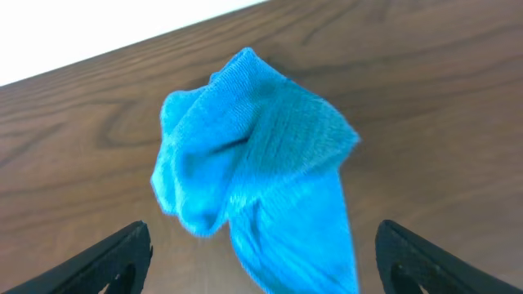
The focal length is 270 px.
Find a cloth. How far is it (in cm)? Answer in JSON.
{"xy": [258, 140], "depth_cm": 18.7}
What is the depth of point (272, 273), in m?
0.197
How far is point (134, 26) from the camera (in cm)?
27.2
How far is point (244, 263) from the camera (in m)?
0.201
